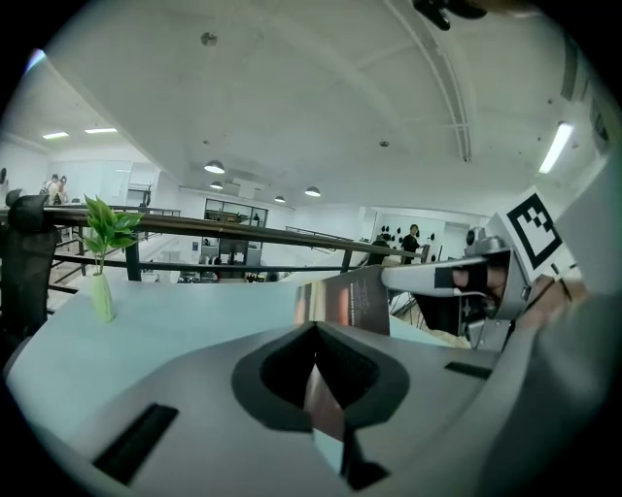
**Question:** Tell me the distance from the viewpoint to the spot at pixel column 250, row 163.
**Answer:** 475.0 centimetres

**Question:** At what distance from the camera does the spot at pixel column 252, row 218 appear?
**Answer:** 690.8 centimetres

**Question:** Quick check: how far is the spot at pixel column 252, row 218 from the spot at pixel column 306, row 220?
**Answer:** 273.7 centimetres

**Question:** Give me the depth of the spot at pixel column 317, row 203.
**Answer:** 614.0 centimetres

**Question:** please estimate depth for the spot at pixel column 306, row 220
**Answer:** 681.8 centimetres

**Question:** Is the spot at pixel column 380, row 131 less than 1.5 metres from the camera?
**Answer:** no

